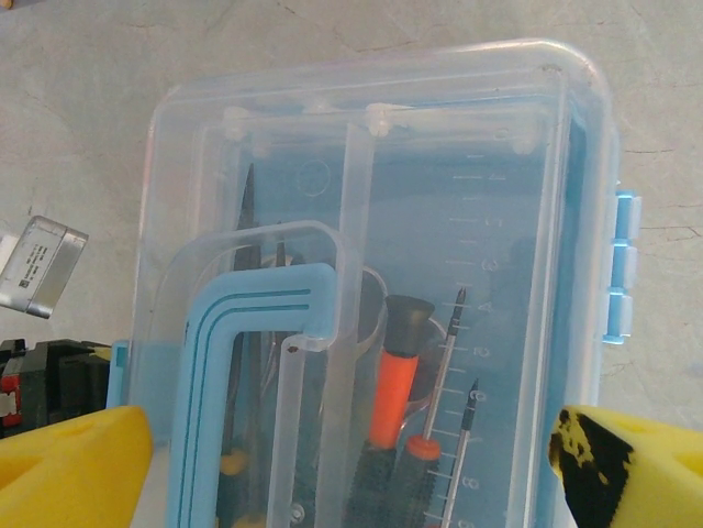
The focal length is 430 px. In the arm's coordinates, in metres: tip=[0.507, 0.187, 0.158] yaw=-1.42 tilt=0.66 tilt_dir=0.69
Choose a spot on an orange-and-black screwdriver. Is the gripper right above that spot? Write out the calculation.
Orange-and-black screwdriver: pixel (377, 459)
Spot straight below the gripper: (408, 389)
Error right in the picture ≈ -0.010 m
Error up in the picture ≈ -0.022 m
Picture right, in the arm's axes = (cos(yaw), sin(yaw)) = (cos(-1.42), sin(-1.42)) = (0.150, -0.989)
Picture up, in the arm's axes = (-sin(yaw), cos(yaw)) = (0.989, 0.150)
Move = error right · picture right + error up · picture up = -0.010 · (0.150, -0.989) + (-0.022) · (0.989, 0.150) = (-0.023, 0.007) m
Target = tip + move = (0.507, 0.187) + (-0.023, 0.007) = (0.484, 0.194) m
Length of the move = √((-0.023)² + 0.007²) = 0.024 m
Lined up (within 0.02 m)? 0.024 ≥ 0.02, so no
